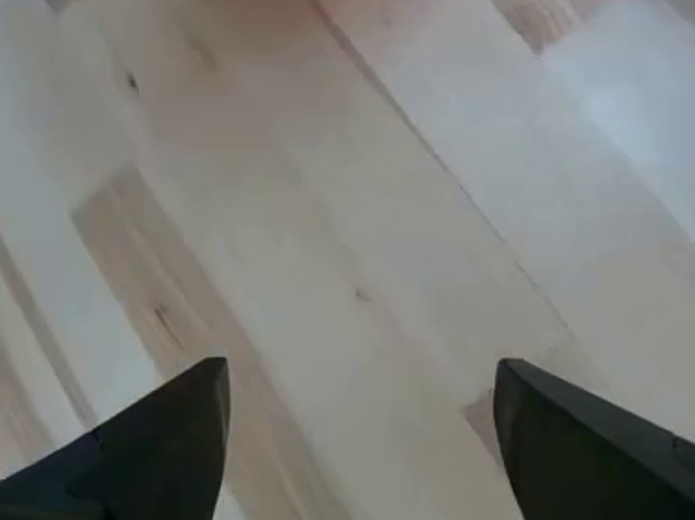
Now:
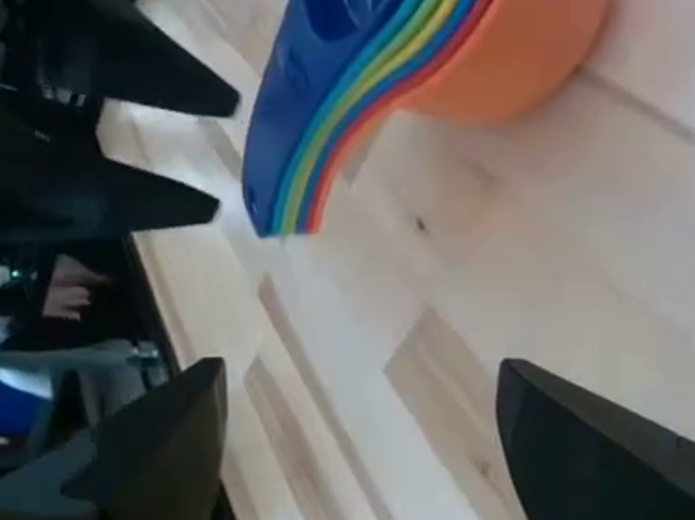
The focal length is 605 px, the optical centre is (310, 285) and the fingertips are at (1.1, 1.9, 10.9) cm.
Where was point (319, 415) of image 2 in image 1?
out of view
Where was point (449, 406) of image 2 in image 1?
[135, 258]
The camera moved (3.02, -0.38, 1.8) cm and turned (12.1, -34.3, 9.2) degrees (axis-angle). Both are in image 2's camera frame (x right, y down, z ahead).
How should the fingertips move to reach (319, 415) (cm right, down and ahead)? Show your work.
In image 1: out of view, so can't triangulate
Estimated depth ≈ 28.3 cm
Right of the camera = (x - centre x) * depth / focal length = (319 - 310) * 28.3 / 605 = 0.4 cm
Down from the camera = (y - centre y) * depth / focal length = (415 - 285) * 28.3 / 605 = 6.1 cm
From the fingertips = (right, down, depth) - fingertips = (0.4, 6.1, 28.3) - (1.1, 1.9, 10.9) = (-0.7, 4.2, 17.4) cm
Between the fingers? no
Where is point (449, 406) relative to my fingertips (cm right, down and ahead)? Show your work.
In image 1: (135, 258)
Lens distortion: small
Corrected for the turn = (135, 258) rotated by (-12.1, 34.3, -9.2) degrees = (517, 389)
Shift in x = 517 - 449 = 68 px
Pixels from centre = 517 - 310 = 207 px
Depth = (focal length * move right - pixels from centre * move ahead) / shift = (605 * 3.02 - 207 * 1.8) / 68 = (1827.1 - 372.6) / 68 = 1454.5 / 68 = 21.4 cm
Right of the camera = (x - centre x) * depth / focal length = (449 - 310) * 21.4 / 605 = 4.9 cm
Down from the camera = (y - centre y) * depth / focal length = (406 - 285) * 21.4 / 605 = 4.3 cm
From the fingertips = (right, down, depth) - fingertips = (4.9, 4.3, 21.4) - (1.1, 1.9, 10.9) = (3.8, 2.4, 10.5) cm
Between the fingers? no
